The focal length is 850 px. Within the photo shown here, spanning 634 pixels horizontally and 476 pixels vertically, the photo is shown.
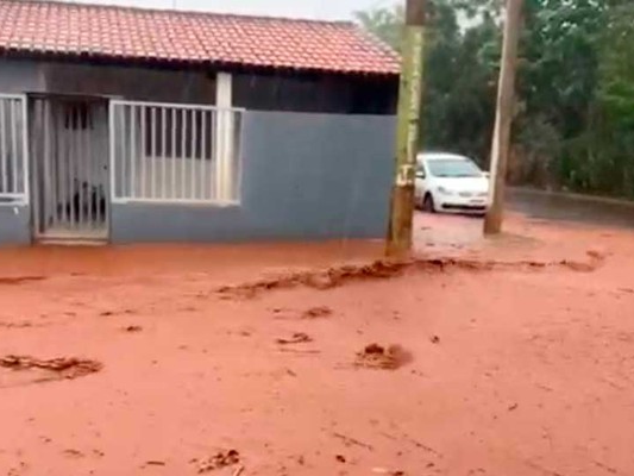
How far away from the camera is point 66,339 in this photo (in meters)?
7.21

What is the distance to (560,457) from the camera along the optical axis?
16.0ft

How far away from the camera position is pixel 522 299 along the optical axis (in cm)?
946

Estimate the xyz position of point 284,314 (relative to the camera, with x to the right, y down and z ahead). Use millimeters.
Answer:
(-313, 747, 8306)

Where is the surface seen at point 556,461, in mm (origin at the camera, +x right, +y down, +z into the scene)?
(1354, 1263, 4822)

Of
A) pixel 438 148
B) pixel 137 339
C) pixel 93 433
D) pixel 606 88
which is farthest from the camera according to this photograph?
pixel 438 148

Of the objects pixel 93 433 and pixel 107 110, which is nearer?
pixel 93 433

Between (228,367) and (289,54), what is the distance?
830 centimetres

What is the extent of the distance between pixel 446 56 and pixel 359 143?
21.3m

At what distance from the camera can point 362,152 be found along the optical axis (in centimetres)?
1331

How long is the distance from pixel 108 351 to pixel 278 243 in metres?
6.34

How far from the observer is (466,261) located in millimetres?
12013

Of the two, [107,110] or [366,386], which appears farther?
[107,110]

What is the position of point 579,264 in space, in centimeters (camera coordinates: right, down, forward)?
(377, 38, 1221)

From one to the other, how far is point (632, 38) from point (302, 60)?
15.6 m

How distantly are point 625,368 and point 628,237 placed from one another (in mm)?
10189

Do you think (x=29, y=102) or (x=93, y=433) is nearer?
(x=93, y=433)

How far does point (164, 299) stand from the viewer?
8.86m

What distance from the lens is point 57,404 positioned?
5.56m

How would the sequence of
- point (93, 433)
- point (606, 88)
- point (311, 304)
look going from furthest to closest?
point (606, 88), point (311, 304), point (93, 433)

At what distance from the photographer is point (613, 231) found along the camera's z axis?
57.8 ft

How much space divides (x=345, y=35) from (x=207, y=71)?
3.15 m

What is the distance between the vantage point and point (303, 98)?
45.7 feet
